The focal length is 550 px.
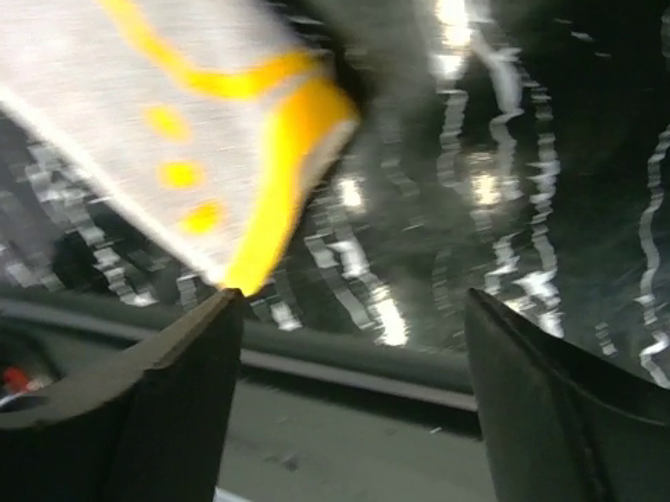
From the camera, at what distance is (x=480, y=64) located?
0.436 feet

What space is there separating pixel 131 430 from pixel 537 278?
120 millimetres

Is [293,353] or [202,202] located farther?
[293,353]

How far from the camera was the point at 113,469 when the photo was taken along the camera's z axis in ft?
0.244

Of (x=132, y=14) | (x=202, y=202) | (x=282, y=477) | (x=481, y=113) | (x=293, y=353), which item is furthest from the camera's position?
(x=282, y=477)

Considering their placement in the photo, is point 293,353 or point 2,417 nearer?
point 2,417

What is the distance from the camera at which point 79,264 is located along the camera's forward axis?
31.3 centimetres

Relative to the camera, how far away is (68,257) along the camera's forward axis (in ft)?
1.035

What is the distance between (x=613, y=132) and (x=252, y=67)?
100 millimetres

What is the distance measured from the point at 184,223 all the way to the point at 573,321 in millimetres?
149

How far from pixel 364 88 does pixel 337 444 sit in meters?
0.182

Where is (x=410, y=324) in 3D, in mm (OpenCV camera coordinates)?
(28, 27, 198)

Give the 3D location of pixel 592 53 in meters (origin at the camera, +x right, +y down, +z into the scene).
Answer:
(0.058, -0.044, 0.118)

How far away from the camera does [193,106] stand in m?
0.181

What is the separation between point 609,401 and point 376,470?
0.681 feet

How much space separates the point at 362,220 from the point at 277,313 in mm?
75

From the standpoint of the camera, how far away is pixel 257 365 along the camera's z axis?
0.279 meters

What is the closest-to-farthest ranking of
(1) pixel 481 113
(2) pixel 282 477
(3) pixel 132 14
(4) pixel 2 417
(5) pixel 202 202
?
1. (4) pixel 2 417
2. (1) pixel 481 113
3. (3) pixel 132 14
4. (5) pixel 202 202
5. (2) pixel 282 477

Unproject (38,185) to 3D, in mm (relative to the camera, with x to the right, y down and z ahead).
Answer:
(-154, -34, 287)

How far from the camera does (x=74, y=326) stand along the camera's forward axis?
37.5 cm

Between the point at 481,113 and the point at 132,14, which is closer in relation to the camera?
the point at 481,113

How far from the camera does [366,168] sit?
0.169 m

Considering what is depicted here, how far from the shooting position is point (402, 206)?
17.0 cm
